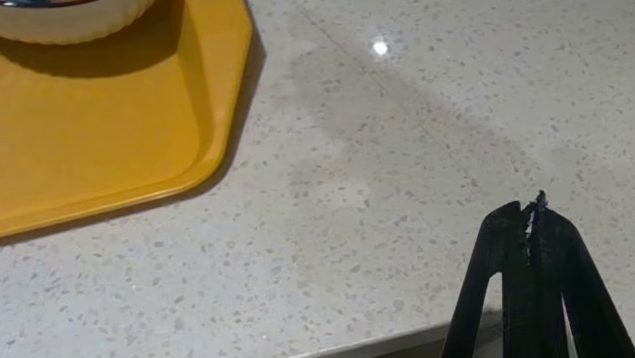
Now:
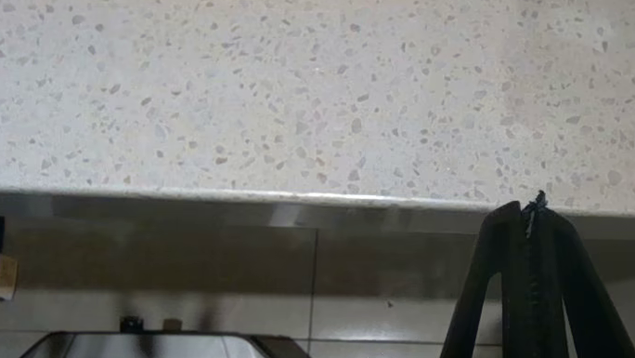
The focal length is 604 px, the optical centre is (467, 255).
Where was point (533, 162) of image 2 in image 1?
[331, 312]
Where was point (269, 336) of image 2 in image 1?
out of view
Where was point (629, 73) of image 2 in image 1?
[391, 219]
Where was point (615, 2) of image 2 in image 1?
[367, 166]
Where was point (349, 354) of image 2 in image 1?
out of view
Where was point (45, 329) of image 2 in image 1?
out of view
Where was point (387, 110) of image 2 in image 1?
[201, 304]
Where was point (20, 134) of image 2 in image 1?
out of view
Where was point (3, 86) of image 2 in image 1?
out of view
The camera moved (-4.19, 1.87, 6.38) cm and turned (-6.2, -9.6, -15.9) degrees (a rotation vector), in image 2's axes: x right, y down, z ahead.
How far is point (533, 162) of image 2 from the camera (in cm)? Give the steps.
In image 1: (331, 312)
Lens distortion: small
Without the rotation = (331, 312) rotated by (6.2, 9.6, 15.9) degrees = (432, 222)
Disparity in x = 432 - 533 = -101 px
Pixels from centre = 432 - 467 = -35 px
Depth = (focal length · move right - pixels from centre · move ahead) / disparity = (604 · (-4.19) - (-35) · 6.38) / (-101) = (-2530.76 - (-223.3)) / (-101) = -2307.46 / (-101) = 22.8 cm
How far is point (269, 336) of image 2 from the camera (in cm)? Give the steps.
In image 1: out of view, so can't triangulate
Depth by eye ≈ 102.7 cm
